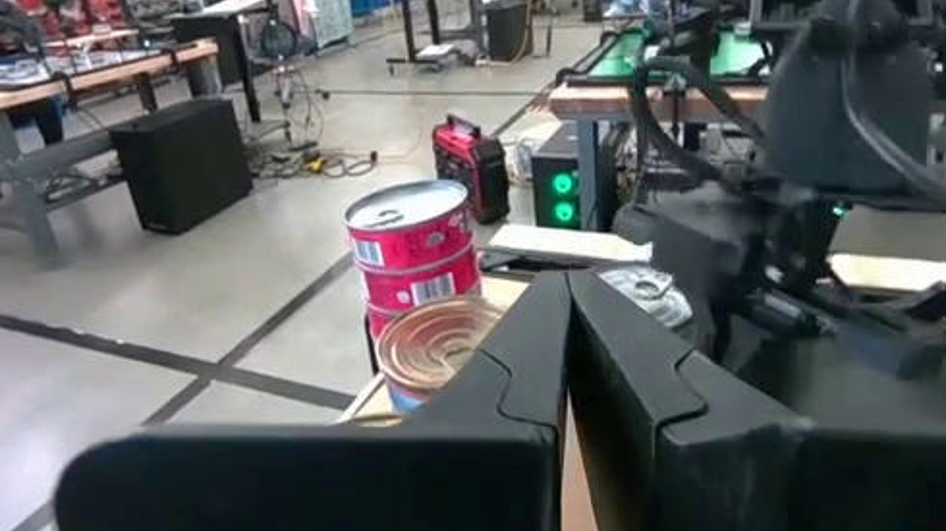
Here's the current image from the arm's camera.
To fit around the red-sided tin seen at column 408, row 223, the fingers should spread 3.1 inches.
